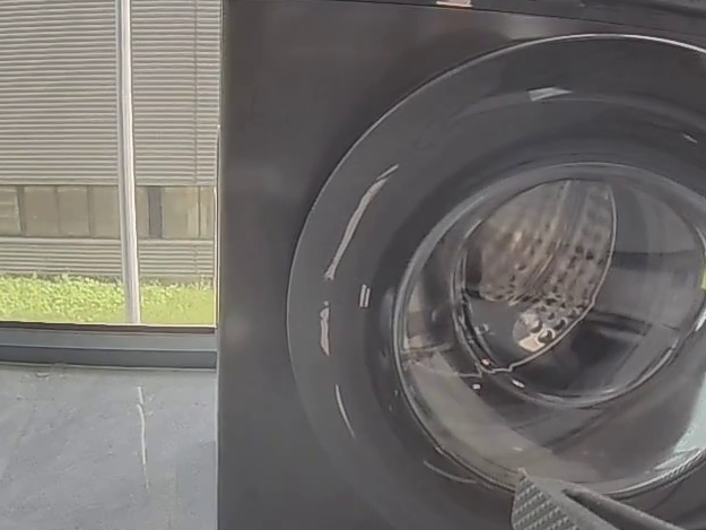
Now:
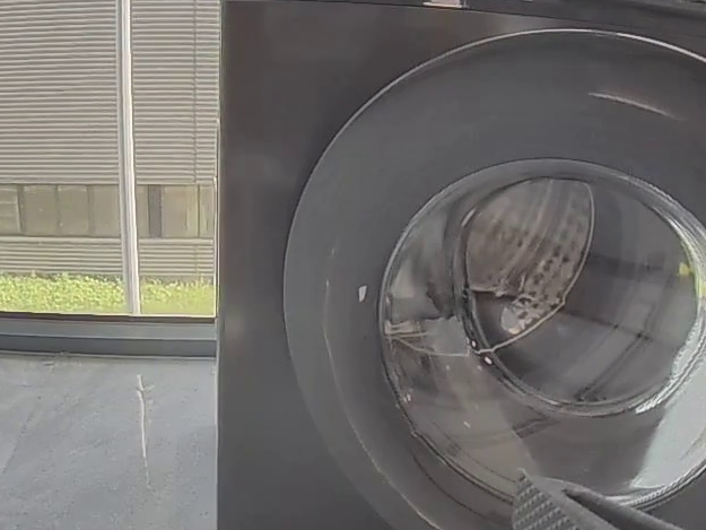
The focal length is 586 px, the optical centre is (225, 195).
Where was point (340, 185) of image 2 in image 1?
[351, 196]
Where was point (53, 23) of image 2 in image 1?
[51, 25]
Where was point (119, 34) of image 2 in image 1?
[118, 37]
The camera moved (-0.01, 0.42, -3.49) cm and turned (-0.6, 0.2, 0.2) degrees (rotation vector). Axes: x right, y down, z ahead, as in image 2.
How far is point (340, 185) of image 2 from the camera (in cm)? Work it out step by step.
Match in image 1: (351, 196)
Lens distortion: small
Corrected for the turn = (351, 196) rotated by (0.6, -0.2, -0.2) degrees = (349, 189)
Disparity in x = 349 - 340 = 9 px, too small to triangulate
Estimated depth ≈ 49.4 cm
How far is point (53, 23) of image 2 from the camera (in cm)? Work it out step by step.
Match in image 1: (51, 25)
Lens distortion: too large to triangulate
Estimated depth ≈ 113.2 cm
